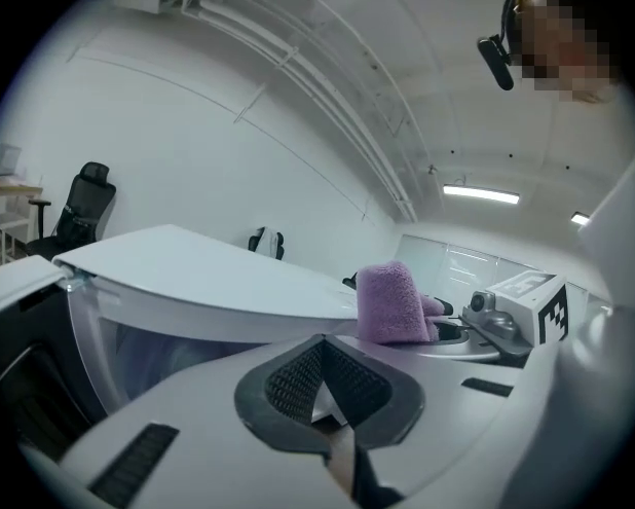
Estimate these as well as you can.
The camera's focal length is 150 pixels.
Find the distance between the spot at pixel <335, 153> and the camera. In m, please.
From the viewpoint of this photo, the spot at pixel <335, 153> is 2.19 m away.
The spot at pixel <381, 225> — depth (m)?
The estimated depth of the spot at pixel <381, 225> from the camera is 3.31 m.
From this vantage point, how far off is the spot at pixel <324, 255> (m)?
The distance from the camera to the spot at pixel <324, 255> is 2.47 m.
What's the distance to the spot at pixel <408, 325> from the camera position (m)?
In camera coordinates, the spot at pixel <408, 325> has a depth of 0.09 m.
